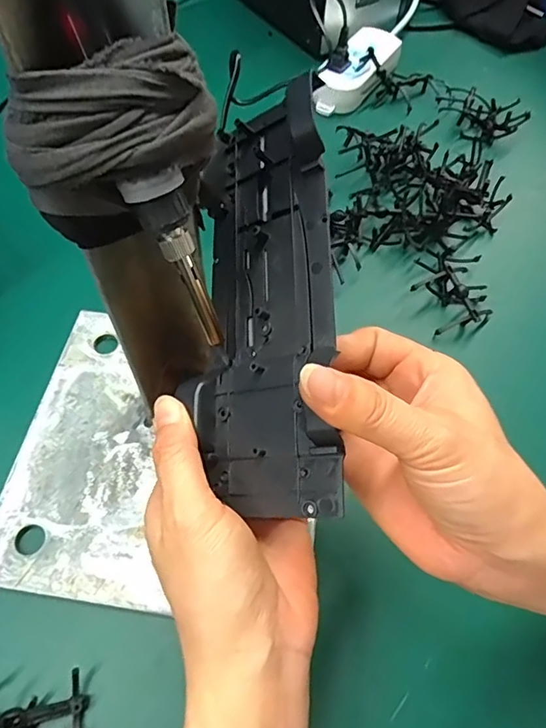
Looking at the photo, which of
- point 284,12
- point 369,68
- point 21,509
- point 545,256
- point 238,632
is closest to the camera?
point 238,632

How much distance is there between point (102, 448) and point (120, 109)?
227 mm

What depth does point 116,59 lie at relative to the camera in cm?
16.3

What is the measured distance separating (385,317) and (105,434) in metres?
0.238

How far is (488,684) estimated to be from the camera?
0.277 meters

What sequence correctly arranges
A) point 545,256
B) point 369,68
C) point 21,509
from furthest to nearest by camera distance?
1. point 369,68
2. point 545,256
3. point 21,509

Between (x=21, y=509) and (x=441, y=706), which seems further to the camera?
(x=21, y=509)

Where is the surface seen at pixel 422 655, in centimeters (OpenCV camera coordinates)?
(8.4, 16.2, 28.4)

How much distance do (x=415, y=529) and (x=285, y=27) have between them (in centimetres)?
63.1

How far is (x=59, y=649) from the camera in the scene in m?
0.286

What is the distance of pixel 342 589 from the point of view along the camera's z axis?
298 mm

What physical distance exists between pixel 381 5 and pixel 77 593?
0.677 m

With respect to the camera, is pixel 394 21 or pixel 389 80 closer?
pixel 389 80

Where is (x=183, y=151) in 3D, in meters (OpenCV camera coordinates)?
(-0.032, -0.076, 0.183)

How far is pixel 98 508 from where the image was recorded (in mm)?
313

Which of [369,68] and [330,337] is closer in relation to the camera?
[330,337]

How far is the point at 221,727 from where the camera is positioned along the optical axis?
17.9 centimetres

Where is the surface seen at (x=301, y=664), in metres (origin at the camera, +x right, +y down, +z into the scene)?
(0.011, 0.118, 0.201)

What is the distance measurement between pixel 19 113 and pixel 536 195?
494 millimetres

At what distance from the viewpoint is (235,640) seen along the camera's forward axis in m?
0.184

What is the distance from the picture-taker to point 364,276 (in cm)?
43.2

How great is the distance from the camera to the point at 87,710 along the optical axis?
0.269 meters

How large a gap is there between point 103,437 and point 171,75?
23.6 centimetres
